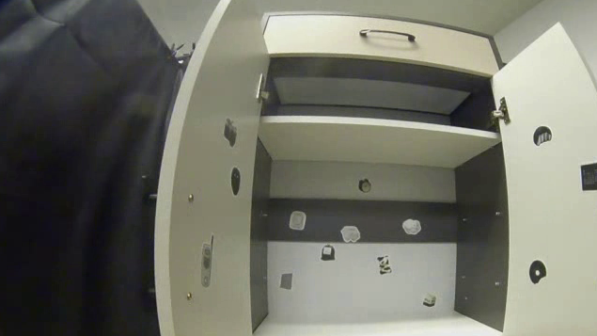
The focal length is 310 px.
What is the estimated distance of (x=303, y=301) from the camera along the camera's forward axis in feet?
2.336

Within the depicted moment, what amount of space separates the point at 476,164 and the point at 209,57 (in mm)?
634

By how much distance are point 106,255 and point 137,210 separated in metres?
0.214

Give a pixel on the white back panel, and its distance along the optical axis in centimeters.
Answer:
[362, 281], 71.4 centimeters

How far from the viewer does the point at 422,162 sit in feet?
2.442

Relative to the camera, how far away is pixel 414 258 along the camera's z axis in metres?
0.717

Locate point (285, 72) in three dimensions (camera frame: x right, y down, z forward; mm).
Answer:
(-37, -247, 651)

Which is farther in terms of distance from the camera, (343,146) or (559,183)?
(343,146)

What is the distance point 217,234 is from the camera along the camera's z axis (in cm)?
33.0

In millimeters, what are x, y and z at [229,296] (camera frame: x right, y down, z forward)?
(-95, 182, 348)

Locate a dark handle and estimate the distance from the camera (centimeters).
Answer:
[385,34], 57.9 centimeters

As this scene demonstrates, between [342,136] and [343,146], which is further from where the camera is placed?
[343,146]

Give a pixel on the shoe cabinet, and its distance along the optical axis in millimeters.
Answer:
(362, 196), 779 millimeters

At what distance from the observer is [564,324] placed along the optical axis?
0.235 m

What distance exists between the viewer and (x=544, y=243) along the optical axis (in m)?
0.333

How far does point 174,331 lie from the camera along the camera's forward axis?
0.196 m

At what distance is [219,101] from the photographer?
328mm

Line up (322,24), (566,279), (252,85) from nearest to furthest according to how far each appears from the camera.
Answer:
1. (566,279)
2. (252,85)
3. (322,24)

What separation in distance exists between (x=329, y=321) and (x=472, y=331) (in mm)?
350

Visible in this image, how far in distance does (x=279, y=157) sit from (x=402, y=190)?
0.343 metres
